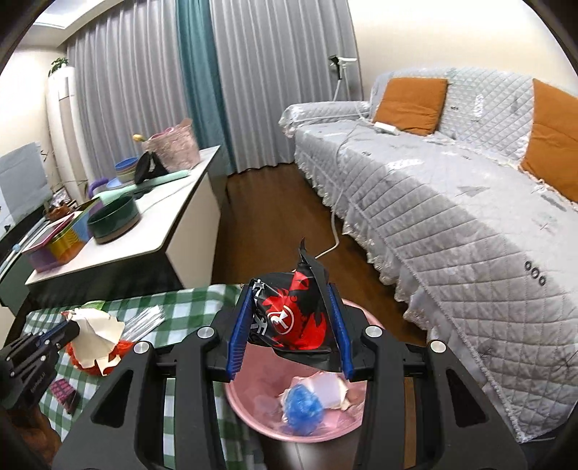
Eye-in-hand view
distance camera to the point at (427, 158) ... 54.2 centimetres.
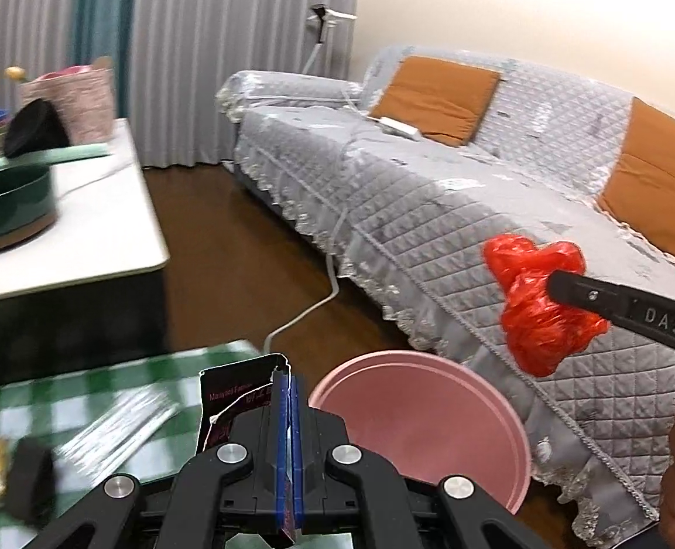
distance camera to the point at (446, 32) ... 141.3 centimetres.
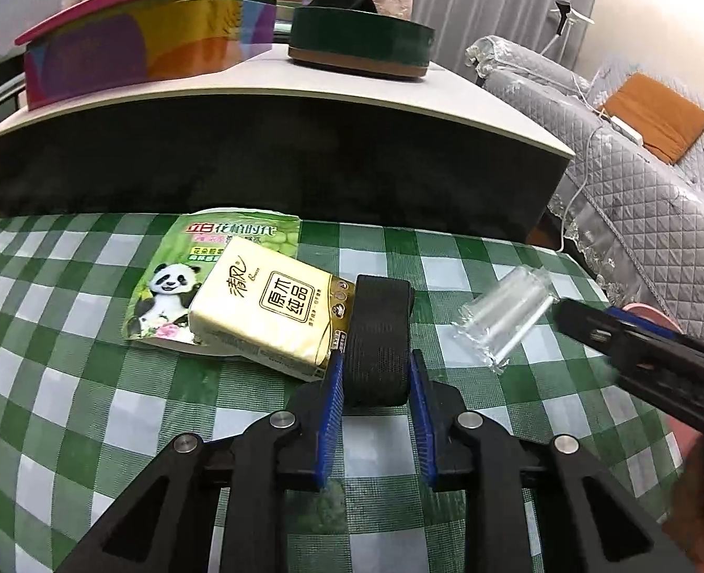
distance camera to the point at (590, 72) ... 131.5 centimetres.
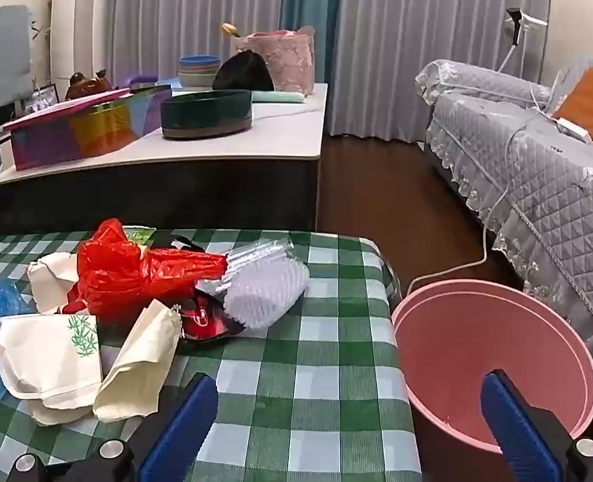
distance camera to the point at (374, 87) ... 204.3 centimetres.
